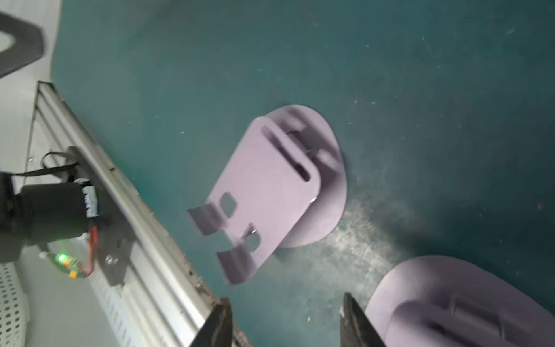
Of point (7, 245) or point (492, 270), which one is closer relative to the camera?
point (492, 270)

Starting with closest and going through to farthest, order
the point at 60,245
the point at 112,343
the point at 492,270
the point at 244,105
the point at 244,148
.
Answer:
1. the point at 492,270
2. the point at 244,148
3. the point at 244,105
4. the point at 112,343
5. the point at 60,245

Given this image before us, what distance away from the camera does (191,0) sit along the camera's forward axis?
0.234 meters

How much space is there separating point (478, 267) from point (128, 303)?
325mm

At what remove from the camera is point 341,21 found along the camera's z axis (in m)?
0.152

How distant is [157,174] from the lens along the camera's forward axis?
0.894ft

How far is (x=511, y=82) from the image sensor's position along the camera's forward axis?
11.0 centimetres

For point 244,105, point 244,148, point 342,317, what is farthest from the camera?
point 244,105

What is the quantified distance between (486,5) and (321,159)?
3.95 inches

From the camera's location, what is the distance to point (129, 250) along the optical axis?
0.300m

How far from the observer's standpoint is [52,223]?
0.965 ft

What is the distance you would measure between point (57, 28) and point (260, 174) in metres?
0.528

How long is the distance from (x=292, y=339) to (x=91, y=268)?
0.278m

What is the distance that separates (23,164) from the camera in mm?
545

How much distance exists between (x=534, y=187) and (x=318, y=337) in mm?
131

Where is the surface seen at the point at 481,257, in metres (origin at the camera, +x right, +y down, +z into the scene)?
(0.088, 0.034, 0.118)

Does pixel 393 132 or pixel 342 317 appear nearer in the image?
pixel 342 317

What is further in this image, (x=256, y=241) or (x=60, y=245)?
(x=60, y=245)

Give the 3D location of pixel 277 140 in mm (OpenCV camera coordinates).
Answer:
(0, -19, 162)

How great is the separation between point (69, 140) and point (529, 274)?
1.680ft

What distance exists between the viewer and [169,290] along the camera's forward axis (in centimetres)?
26.3

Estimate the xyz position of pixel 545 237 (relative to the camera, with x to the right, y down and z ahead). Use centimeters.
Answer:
(10.5, 2.3, 10.6)

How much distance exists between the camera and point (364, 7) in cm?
14.4
